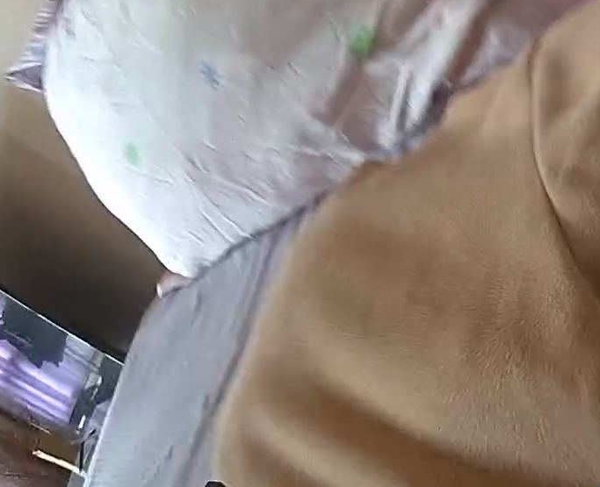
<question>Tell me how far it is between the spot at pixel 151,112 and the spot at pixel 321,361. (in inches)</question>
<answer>That's roughly 11.5 inches.</answer>
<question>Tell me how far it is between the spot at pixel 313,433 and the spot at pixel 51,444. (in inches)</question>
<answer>That's roughly 114.2 inches.</answer>
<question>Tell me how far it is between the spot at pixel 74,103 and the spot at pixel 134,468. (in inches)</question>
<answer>That's roughly 14.2 inches.</answer>
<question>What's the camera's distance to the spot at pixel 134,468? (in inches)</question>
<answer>Somewhere near 19.3 inches.</answer>
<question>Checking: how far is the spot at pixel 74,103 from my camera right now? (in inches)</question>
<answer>19.6 inches from the camera.</answer>
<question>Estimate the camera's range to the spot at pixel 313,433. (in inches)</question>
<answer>It's about 7.6 inches away.</answer>
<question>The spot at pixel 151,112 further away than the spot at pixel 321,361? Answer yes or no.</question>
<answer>Yes</answer>
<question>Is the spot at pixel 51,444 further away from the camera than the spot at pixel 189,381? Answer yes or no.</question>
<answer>Yes</answer>
